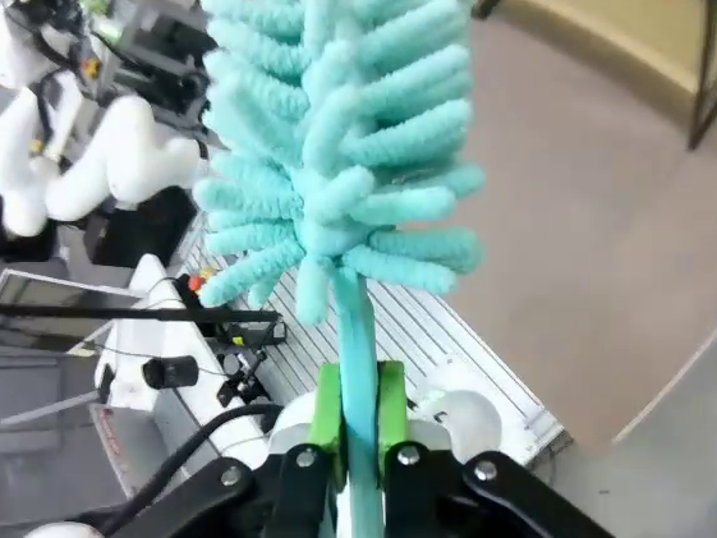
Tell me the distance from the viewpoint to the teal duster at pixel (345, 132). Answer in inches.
3.8
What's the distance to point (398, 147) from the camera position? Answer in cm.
9.7
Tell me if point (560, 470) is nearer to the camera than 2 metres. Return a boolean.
true
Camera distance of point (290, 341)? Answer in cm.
104.7
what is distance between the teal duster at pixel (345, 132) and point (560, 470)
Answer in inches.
60.3
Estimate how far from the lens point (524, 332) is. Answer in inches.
24.2
